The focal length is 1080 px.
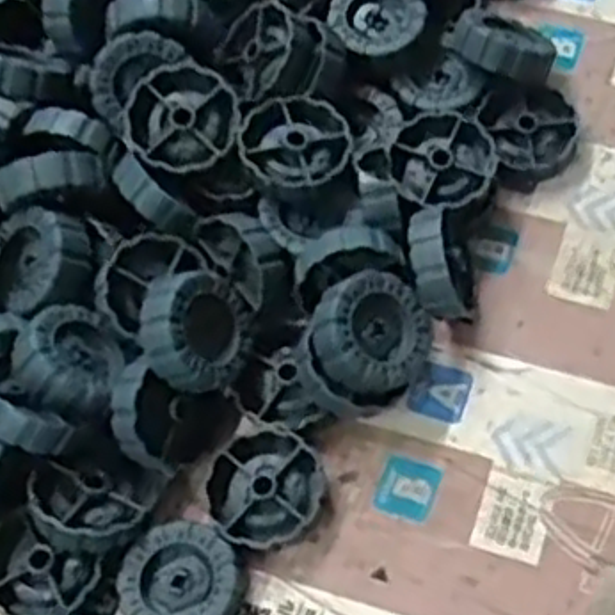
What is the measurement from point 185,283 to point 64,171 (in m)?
0.064

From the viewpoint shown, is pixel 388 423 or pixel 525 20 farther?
pixel 525 20

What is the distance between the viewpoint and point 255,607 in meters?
0.356

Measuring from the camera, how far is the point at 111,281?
0.372 meters

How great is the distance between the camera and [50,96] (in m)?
0.412

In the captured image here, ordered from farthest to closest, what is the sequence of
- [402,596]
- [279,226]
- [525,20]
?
1. [525,20]
2. [279,226]
3. [402,596]

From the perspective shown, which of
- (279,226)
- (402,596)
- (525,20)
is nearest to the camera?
(402,596)

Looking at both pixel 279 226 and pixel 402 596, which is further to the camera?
pixel 279 226

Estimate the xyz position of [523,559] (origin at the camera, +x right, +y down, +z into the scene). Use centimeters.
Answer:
(7.1, 8.3, 34.8)

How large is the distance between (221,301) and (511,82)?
14.0 centimetres

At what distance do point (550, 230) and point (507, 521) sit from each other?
11.2 centimetres

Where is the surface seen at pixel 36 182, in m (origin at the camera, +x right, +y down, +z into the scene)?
(-0.090, -0.042, 0.385)

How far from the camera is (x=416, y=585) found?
0.350 meters

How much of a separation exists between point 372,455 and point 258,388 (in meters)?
0.047

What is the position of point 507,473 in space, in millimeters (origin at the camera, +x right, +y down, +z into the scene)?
(67, 56, 359)

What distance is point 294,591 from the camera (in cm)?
35.6

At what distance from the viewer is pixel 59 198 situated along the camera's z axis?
0.389m

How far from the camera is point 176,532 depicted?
0.357 meters

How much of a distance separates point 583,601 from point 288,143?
0.187m

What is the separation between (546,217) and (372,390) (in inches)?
3.96

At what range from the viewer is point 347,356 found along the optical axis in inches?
13.67

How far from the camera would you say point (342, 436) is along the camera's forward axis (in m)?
0.373

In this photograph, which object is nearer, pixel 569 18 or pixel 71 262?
pixel 71 262
